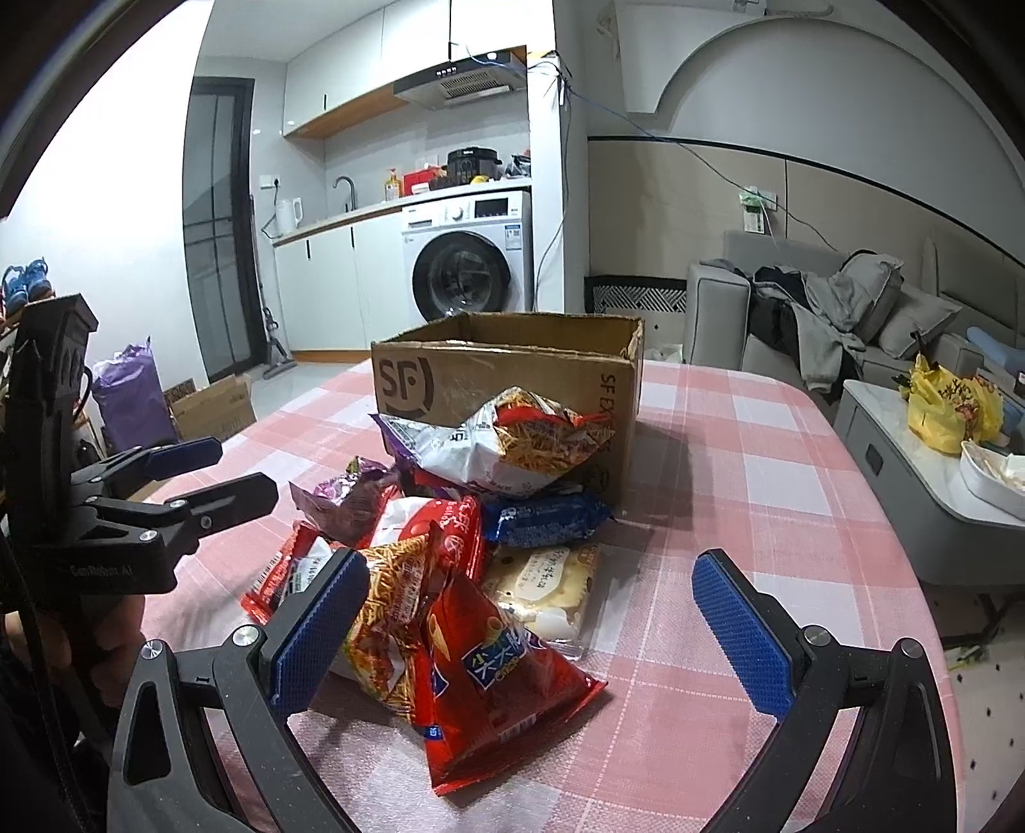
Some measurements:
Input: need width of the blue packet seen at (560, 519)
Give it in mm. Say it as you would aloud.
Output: Thirty-three millimetres
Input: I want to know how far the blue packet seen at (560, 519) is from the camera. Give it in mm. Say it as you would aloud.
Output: Two hundred fifty-four millimetres
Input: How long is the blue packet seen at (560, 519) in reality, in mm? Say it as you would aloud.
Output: Eighty-eight millimetres
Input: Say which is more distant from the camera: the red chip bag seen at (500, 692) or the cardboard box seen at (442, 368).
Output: The cardboard box
